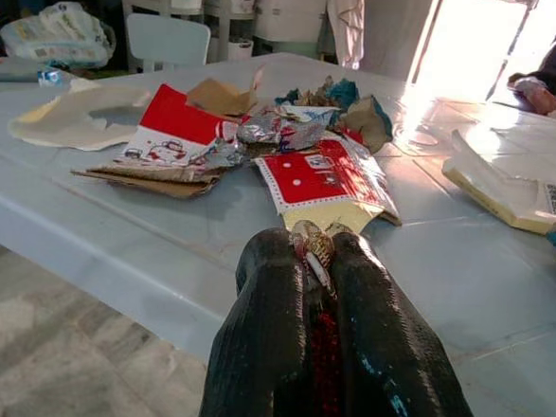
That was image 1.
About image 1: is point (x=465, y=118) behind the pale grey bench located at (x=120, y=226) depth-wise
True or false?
true
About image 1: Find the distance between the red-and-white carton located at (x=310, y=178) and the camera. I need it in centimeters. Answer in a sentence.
The camera's distance to the red-and-white carton located at (x=310, y=178) comes out to 27.2 centimetres.
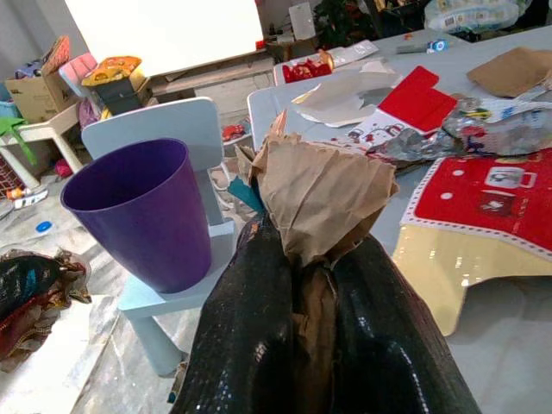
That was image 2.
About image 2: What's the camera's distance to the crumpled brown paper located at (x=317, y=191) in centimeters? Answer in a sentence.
Looking through the camera, the crumpled brown paper located at (x=317, y=191) is about 6.6 centimetres away.
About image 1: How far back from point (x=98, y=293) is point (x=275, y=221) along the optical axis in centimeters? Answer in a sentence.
The additional distance from the camera to point (x=275, y=221), beyond point (x=98, y=293), is 4.3 centimetres.
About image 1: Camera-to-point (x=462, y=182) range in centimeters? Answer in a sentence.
Point (x=462, y=182) lies at roughly 32.2 centimetres from the camera.
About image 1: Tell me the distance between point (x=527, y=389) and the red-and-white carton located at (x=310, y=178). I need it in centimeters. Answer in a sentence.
The estimated distance from the red-and-white carton located at (x=310, y=178) to point (x=527, y=389) is 17.2 centimetres.
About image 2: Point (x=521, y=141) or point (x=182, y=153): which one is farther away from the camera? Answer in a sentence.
Between point (x=182, y=153) and point (x=521, y=141), the one that lies farther from the camera is point (x=182, y=153).
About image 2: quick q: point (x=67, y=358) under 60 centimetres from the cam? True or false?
false
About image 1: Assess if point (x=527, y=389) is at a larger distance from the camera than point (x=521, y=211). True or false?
false
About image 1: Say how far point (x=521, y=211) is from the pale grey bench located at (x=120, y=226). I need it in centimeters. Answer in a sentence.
Measured point to point, point (x=521, y=211) and the pale grey bench located at (x=120, y=226) are 31.7 centimetres apart.
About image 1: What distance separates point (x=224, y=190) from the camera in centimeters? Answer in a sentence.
From the lens, point (x=224, y=190) is about 29.3 centimetres away.
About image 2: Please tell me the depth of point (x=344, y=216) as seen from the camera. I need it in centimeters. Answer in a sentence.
Point (x=344, y=216) appears at a camera distance of 6.3 centimetres.
